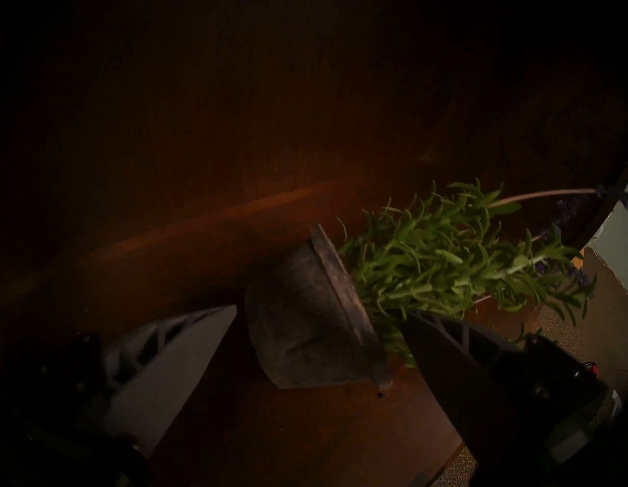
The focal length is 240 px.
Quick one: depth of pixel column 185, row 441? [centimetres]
It's roughly 12 cm from the lens.
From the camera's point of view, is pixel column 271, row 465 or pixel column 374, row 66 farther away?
Pixel column 374, row 66 is the farther one.
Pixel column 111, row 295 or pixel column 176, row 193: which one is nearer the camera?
It's pixel column 111, row 295.
